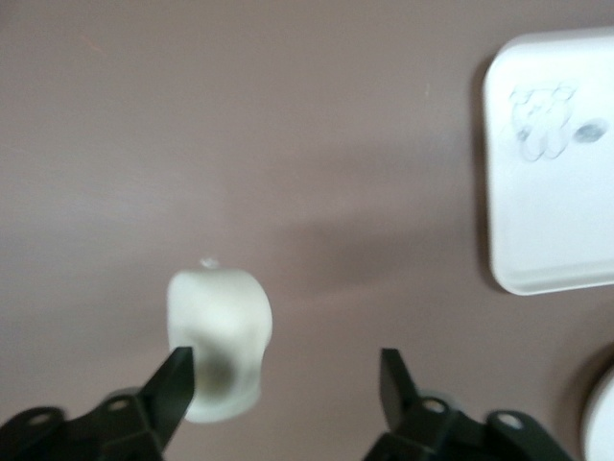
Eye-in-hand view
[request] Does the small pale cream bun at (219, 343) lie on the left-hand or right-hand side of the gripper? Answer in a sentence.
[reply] The lateral correction needed for the small pale cream bun at (219, 343) is to the left.
